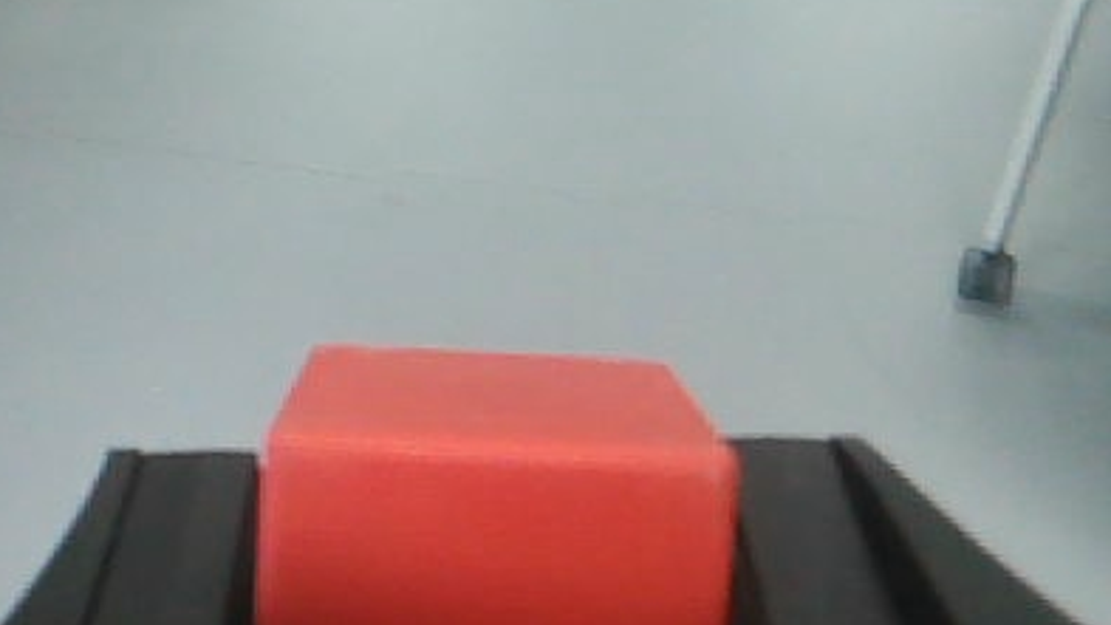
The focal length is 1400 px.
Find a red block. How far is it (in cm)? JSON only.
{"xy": [498, 533], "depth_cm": 9.5}
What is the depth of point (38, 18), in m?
1.780
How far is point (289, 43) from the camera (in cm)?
167.6
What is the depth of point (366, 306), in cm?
135.6
